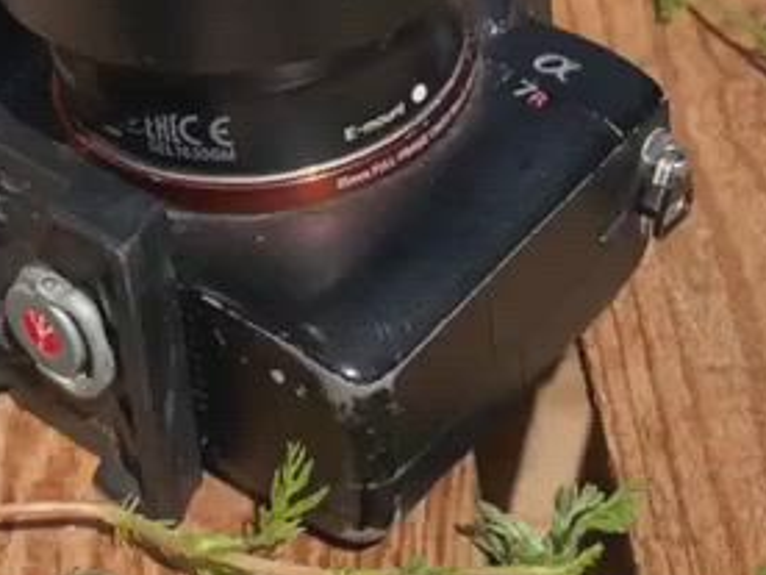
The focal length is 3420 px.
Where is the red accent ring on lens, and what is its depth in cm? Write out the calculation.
Pixel: (287, 181)
Edge pixels: (87, 154), (453, 126)
Span in pixels = √((453 − 87)² + (154 − 126)²) = 367 px
Physical span ≈ 5.0 cm
Distance from the camera = focal length × physical span / span in pixels = 3420 × 5.0 / 367 = 46.6 cm
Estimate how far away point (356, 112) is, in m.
0.47
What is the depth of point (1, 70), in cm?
49.2
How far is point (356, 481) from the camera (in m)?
0.45
